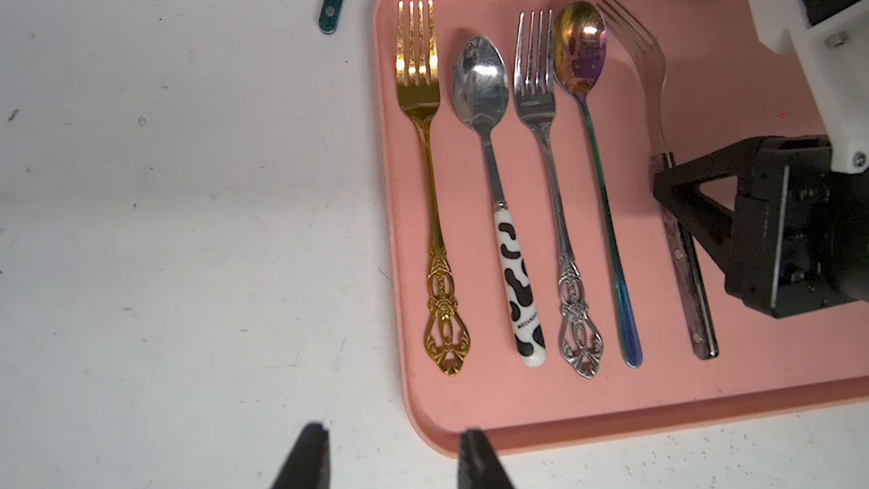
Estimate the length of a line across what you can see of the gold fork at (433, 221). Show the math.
Real span ≈ 21.4 cm
Opposite edges: (409, 0), (451, 376)
Span in the image = sqrt((451 - 409)^2 + (376 - 0)^2) = 378 px
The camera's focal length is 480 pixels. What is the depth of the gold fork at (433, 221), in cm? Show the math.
Distance = focal length * real span / span in the image = 480 * 21.4 / 378 = 27.2 cm
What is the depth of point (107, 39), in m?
0.293
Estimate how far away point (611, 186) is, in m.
0.304
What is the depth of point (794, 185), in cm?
19.3
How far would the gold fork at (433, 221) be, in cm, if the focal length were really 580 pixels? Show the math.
Distance = focal length * real span / span in the image = 580 * 21.4 / 378 = 32.8 cm
